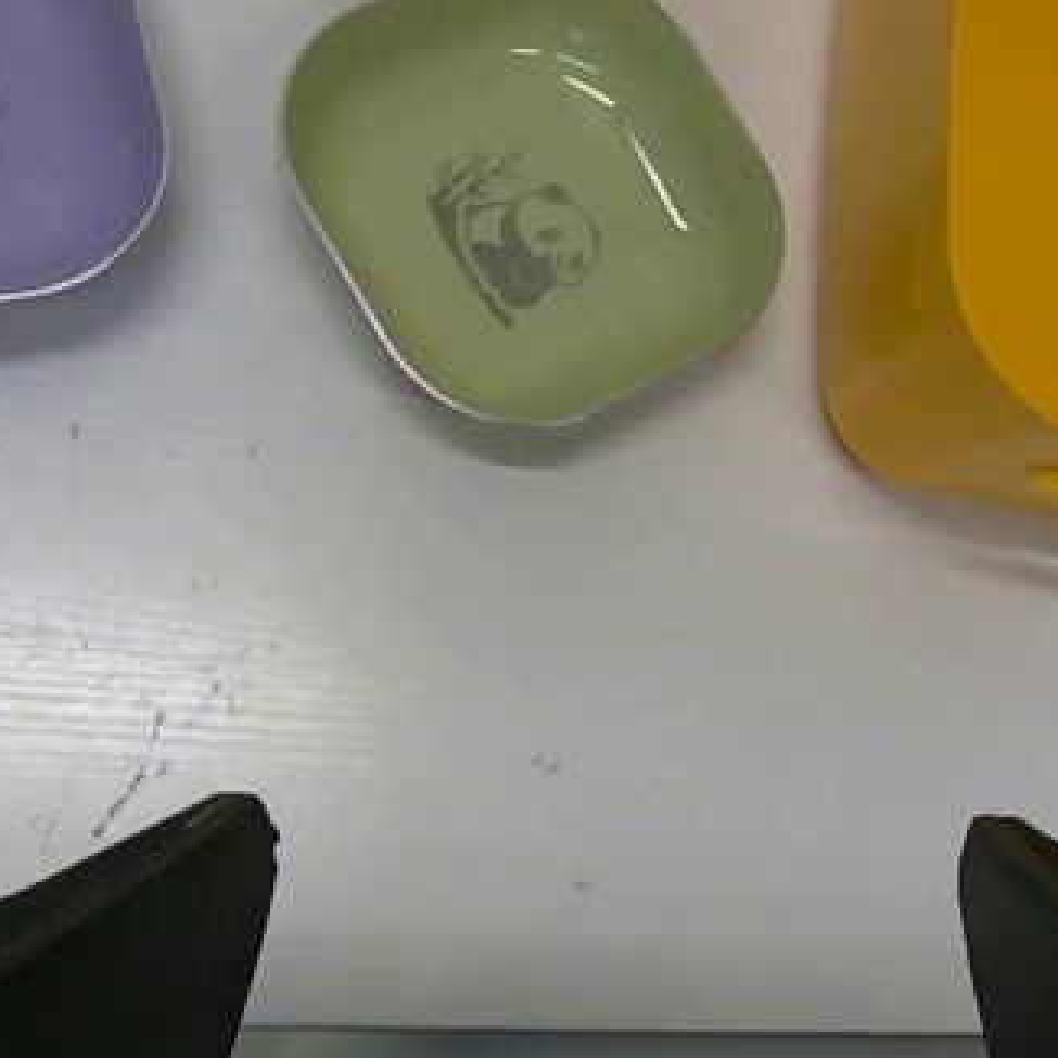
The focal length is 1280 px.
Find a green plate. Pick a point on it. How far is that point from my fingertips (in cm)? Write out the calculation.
Where the fingertips would meet: at (608, 828), depth: about 14.9 cm
Green plate: at (535, 183), depth: about 42.8 cm
Ahead = object depth - fingertip depth = 42.8 - 14.9 = 27.9 cm
Right of the fingertips: about -3.6 cm
Down from the fingertips: about -18.5 cm
Distance = sqrt(ahead^2 + right^2 + down^2) = sqrt(27.9^2 + (-3.6)^2 + (-18.5)^2) = 33.7 cm
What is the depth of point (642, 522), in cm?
42.8
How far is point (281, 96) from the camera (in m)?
0.374
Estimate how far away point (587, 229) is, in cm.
43.2
